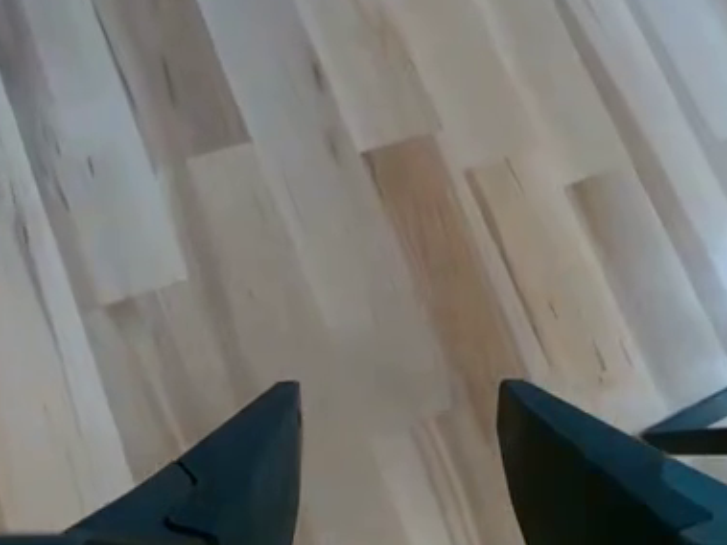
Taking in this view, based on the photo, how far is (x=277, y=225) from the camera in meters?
0.26

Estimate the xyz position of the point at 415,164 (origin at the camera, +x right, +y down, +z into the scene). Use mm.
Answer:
(24, -50, 288)

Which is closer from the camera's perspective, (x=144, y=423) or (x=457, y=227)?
(x=144, y=423)

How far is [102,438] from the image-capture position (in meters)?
0.22

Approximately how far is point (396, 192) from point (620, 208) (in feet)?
0.38

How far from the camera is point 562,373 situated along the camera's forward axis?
0.907 feet

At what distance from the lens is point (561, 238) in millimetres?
296

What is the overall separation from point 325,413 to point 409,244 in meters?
0.08

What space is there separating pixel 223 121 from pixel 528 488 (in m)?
0.22

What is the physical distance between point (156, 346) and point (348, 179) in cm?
10.9

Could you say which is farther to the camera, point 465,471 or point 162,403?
point 465,471

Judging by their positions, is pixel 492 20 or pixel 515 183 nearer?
pixel 515 183

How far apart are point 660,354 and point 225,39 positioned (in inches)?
9.73

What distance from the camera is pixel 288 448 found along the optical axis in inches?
3.43

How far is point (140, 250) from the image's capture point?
24.7 centimetres

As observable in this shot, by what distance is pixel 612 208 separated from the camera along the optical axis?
1.010 feet

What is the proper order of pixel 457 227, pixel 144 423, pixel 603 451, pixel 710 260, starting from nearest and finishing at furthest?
1. pixel 603 451
2. pixel 144 423
3. pixel 457 227
4. pixel 710 260

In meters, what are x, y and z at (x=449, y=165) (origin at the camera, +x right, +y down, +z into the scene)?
(0.040, -0.049, 0.292)

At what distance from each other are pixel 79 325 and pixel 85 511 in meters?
0.07

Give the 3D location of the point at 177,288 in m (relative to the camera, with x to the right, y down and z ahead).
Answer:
(-0.074, 0.007, 0.246)

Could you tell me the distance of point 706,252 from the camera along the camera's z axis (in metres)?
0.31

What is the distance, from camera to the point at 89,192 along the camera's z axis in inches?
9.79

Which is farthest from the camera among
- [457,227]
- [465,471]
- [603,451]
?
[457,227]
